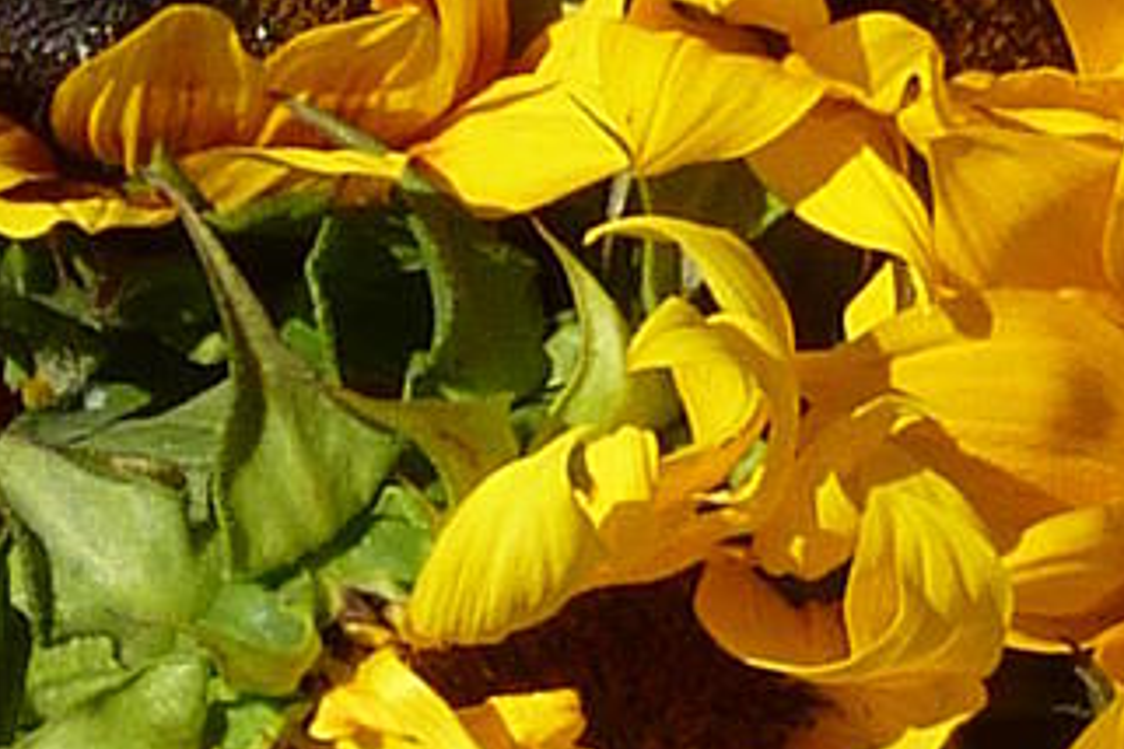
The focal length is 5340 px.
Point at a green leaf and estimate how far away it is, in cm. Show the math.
Pixel: (281, 432)
Opposite edges: (180, 190), (316, 551)
Apparent span = sqrt((316 - 180)^2 + (551 - 190)^2) = 386 px
Actual span ≈ 3.8 cm
Depth = focal length * actual span / apparent span = 5340 * 3.8 / 386 = 52.6 cm
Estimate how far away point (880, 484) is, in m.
0.527
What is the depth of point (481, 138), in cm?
56.8
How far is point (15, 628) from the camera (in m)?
0.549
